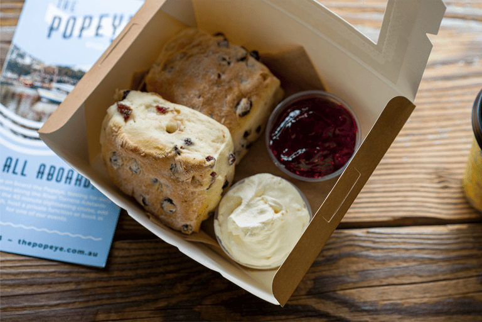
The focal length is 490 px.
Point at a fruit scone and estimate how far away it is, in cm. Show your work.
Pixel: (167, 158)
Endpoints: (111, 105), (216, 205)
Size in pixels = sqrt((216 - 111)^2 + (205 - 105)^2) = 145 px
Physical size ≈ 9.9 cm
Depth = focal length * physical size / size in pixels = 490 * 9.9 / 145 = 33.5 cm
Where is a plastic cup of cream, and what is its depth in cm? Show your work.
Pixel: (262, 220)
Endpoints: (228, 255), (295, 186)
Size in pixels = sqrt((295 - 228)^2 + (255 - 186)^2) = 96 px
Physical size ≈ 6.9 cm
Depth = focal length * physical size / size in pixels = 490 * 6.9 / 96 = 35.2 cm
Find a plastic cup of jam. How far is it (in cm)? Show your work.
Pixel: (312, 136)
Endpoints: (267, 147), (358, 124)
Size in pixels = sqrt((358 - 267)^2 + (147 - 124)^2) = 94 px
Physical size ≈ 7.0 cm
Depth = focal length * physical size / size in pixels = 490 * 7.0 / 94 = 36.5 cm
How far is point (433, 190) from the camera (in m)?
0.398
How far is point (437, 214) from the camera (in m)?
0.395
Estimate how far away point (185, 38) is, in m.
0.381
